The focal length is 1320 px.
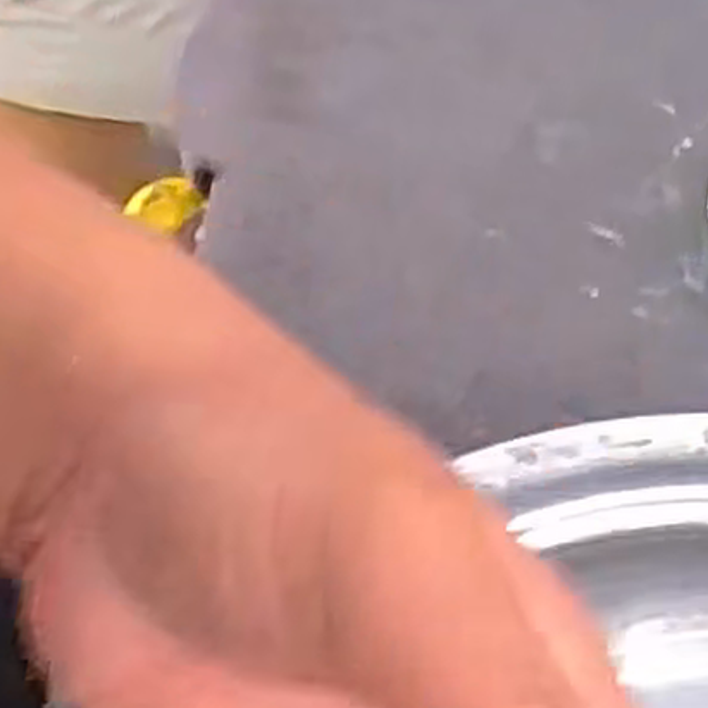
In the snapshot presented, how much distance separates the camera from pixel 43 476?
0.719 feet

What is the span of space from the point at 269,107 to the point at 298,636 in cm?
28.8

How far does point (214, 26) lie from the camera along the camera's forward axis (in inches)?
17.93

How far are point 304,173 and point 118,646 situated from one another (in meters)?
0.231

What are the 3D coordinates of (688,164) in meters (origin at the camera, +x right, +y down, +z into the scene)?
(0.106, -0.060, 0.407)

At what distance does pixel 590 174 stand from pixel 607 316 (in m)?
0.052

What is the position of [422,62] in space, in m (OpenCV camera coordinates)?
(0.023, -0.099, 0.447)

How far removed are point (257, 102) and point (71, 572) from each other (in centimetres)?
25.1

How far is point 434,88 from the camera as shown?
44.0 cm

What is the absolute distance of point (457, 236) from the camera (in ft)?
1.340

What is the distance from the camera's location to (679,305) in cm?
38.4

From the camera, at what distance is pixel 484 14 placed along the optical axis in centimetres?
45.3

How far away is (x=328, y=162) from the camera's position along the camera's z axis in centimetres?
42.7

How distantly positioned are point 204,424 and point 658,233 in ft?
0.771

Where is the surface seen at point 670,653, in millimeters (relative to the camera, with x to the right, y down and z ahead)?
(68, 64, 284)

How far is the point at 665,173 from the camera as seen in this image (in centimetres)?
40.6

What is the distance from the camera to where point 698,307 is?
382 millimetres
